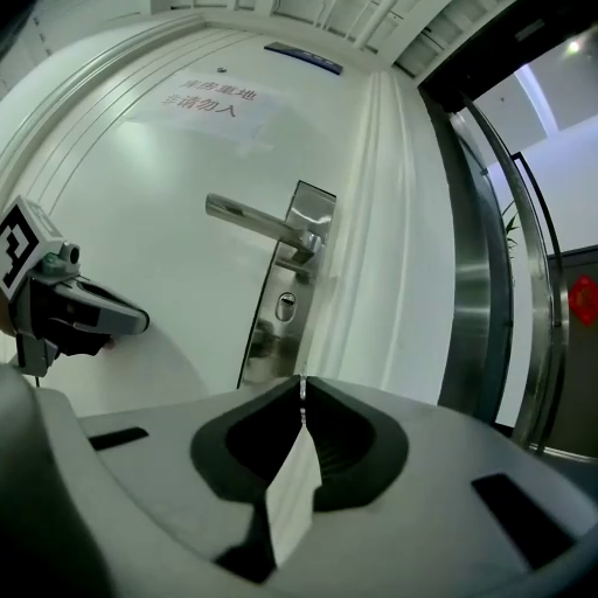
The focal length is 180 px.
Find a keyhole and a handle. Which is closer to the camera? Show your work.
Keyhole: pixel (287, 307), depth: about 22.9 cm
Handle: pixel (257, 218), depth: about 17.1 cm
Comparison: 17.1 < 22.9
Closer: handle
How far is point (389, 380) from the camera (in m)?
0.217
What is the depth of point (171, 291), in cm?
19.5
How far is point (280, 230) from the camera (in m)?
0.179
